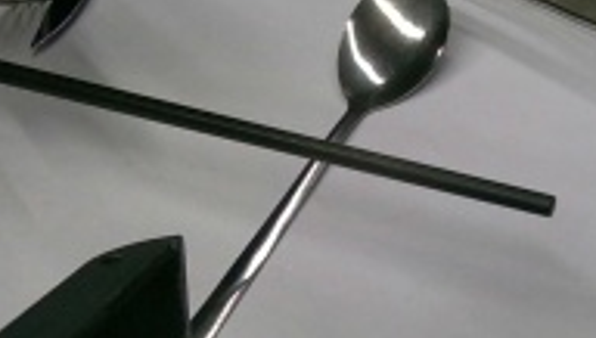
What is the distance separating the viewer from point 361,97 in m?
0.219

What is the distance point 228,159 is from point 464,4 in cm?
10.7

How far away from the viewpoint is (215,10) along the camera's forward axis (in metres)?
0.287

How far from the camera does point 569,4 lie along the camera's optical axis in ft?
0.746

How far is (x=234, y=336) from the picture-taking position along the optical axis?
0.169 meters

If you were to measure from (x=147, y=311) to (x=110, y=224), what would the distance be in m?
0.137

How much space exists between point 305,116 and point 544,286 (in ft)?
0.328

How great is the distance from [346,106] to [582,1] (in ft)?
0.291

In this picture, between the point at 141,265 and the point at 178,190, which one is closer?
the point at 141,265

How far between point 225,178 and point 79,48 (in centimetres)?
11.2

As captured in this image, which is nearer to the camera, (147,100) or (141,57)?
(147,100)

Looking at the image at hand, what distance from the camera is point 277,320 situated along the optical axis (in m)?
0.169

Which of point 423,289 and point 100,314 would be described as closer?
point 100,314

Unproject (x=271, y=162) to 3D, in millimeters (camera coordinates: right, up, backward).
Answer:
(-7, 2, -212)

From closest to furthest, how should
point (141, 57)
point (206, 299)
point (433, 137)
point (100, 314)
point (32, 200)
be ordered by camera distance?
point (100, 314), point (206, 299), point (433, 137), point (32, 200), point (141, 57)

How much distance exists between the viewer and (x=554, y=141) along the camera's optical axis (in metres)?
0.190

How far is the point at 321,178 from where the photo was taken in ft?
0.662

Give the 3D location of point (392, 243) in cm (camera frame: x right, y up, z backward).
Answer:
(2.5, -2.0, -17.7)

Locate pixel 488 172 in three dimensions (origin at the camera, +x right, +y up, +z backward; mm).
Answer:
(54, -1, -187)

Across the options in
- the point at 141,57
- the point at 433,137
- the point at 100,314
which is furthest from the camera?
the point at 141,57

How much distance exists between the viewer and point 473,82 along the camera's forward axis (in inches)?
8.56

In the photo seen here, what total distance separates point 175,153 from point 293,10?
84 mm

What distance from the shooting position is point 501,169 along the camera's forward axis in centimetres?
18.7
